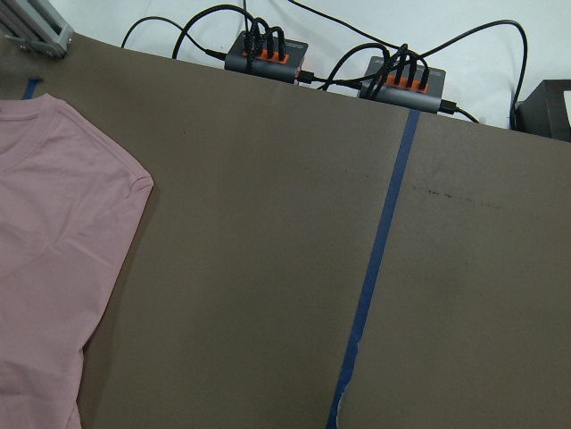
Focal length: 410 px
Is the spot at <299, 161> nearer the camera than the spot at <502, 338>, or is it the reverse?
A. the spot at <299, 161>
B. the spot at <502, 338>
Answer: B. the spot at <502, 338>
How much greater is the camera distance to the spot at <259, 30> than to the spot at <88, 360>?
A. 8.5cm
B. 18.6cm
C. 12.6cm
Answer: C. 12.6cm
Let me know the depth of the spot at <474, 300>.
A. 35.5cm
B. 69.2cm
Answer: A. 35.5cm
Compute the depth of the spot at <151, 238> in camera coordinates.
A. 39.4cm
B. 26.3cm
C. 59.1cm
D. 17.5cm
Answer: A. 39.4cm
